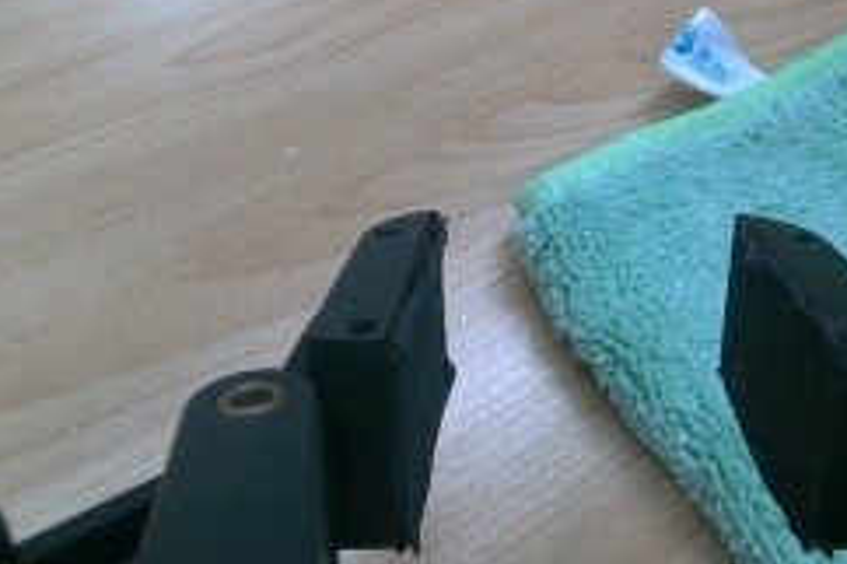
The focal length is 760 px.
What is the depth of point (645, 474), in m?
0.156
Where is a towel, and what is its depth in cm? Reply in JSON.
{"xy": [831, 152], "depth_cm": 19.6}
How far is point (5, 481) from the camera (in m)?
0.135
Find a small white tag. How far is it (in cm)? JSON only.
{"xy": [705, 61], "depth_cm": 19.6}
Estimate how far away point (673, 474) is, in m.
0.155
